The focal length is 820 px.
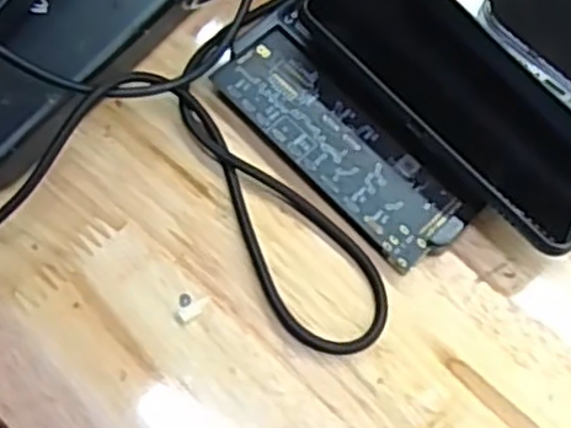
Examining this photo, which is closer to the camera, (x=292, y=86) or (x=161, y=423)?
(x=161, y=423)

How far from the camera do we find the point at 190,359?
10.59 inches

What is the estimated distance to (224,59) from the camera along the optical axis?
29.6 cm

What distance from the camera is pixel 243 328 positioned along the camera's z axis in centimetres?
27.4

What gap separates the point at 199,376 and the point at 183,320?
0.062 feet

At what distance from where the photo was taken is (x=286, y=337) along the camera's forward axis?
0.274 m

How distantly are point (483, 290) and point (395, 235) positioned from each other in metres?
0.035

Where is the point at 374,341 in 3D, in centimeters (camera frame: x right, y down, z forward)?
(2.9, 4.1, 27.5)

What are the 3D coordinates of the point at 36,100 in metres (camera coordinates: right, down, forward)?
(-0.085, -0.039, 0.275)

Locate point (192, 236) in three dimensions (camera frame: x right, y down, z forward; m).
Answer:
(-0.032, 0.007, 0.284)

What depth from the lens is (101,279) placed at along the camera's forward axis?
27.7cm

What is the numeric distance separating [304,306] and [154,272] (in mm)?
52

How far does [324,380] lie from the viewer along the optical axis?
0.885ft

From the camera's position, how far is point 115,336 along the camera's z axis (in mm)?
271

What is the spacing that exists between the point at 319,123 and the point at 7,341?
0.419 ft

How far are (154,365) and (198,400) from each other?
1.8 cm

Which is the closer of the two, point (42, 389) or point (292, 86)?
point (42, 389)

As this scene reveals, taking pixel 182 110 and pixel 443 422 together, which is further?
pixel 182 110

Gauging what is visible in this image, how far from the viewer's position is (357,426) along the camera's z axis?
0.266m

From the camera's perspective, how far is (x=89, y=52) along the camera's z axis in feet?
0.934

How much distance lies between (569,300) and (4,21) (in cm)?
21.4
